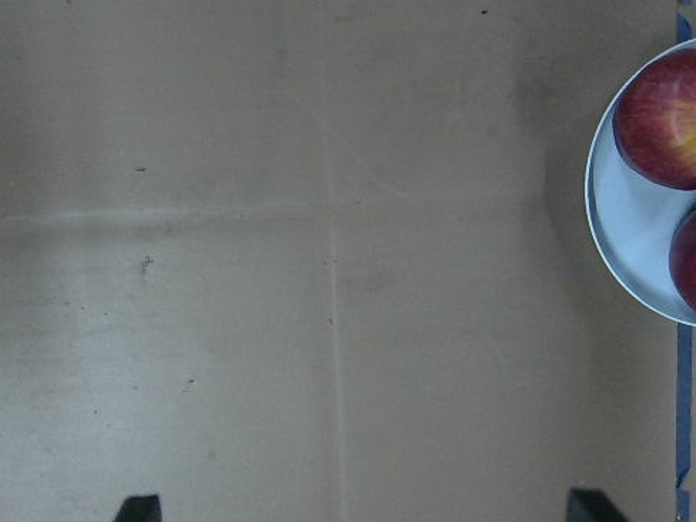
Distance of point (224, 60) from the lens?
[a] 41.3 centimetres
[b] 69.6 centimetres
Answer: [a]
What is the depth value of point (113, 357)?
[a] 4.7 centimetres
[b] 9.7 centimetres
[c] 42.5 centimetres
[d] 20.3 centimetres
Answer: [c]
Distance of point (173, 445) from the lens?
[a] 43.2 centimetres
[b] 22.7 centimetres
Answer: [a]
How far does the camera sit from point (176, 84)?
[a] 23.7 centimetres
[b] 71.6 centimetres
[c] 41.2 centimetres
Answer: [c]
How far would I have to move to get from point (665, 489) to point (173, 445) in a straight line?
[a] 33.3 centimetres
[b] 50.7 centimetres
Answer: [a]
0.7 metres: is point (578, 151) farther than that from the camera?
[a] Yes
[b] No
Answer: [b]
